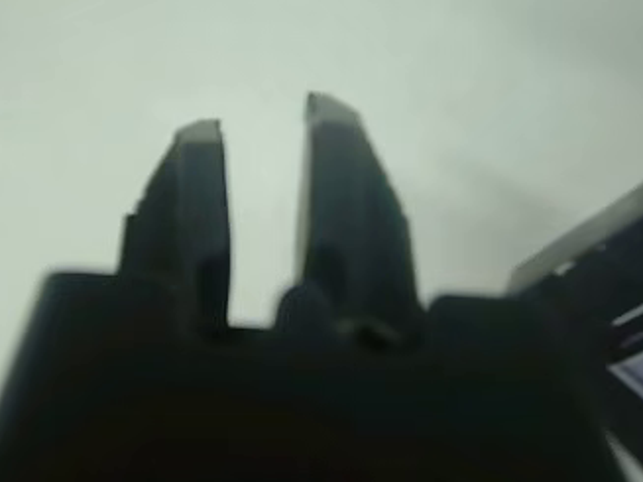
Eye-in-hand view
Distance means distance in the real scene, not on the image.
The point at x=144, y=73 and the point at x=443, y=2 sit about 108 mm from each other.
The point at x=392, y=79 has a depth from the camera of 162 mm.
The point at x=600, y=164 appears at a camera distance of 146 mm.
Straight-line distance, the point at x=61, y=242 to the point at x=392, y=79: 167 mm.
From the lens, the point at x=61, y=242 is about 248 mm away.
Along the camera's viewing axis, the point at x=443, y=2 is 150 mm out.
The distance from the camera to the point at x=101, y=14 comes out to 201 mm.
